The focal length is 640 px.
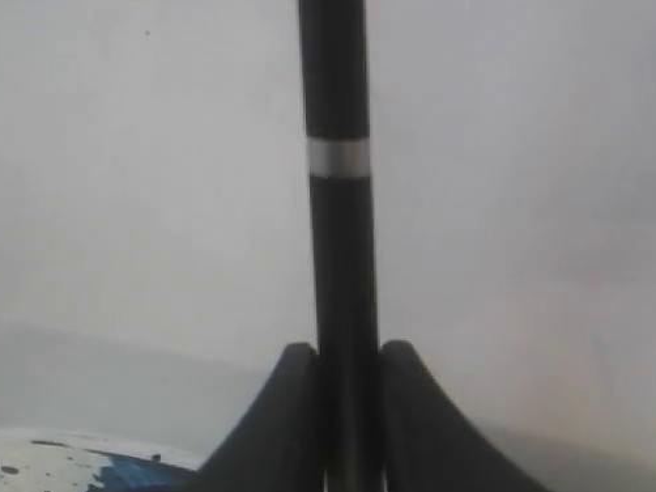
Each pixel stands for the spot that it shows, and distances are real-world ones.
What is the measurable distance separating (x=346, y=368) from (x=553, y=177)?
2.10 inches

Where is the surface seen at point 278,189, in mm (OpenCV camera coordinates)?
(-11, -13, 146)

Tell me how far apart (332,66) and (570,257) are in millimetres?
63

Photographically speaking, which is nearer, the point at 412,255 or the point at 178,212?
the point at 412,255

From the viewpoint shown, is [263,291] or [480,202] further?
[263,291]

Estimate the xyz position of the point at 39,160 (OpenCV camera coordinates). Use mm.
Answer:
(-78, -23, 176)

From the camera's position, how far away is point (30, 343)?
8.16 inches

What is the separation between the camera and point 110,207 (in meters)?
0.171

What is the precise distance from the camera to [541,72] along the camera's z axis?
112mm

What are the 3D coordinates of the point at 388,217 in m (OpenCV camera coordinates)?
(0.013, -0.006, 0.136)

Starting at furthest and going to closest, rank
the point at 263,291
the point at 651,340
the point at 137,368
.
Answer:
the point at 137,368, the point at 263,291, the point at 651,340

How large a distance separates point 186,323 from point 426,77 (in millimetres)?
94

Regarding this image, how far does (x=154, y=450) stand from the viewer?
16.6 cm

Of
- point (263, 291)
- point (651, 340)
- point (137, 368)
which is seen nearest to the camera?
point (651, 340)

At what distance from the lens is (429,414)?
0.090 metres

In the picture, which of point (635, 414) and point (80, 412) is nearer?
point (635, 414)

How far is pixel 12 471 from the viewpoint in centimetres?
20.8

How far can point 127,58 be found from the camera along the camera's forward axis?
5.95 inches

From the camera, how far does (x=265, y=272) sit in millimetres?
156

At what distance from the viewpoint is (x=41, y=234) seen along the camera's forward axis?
0.187 m

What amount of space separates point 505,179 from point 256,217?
0.192 ft

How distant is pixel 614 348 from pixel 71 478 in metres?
0.165

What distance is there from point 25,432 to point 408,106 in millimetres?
138
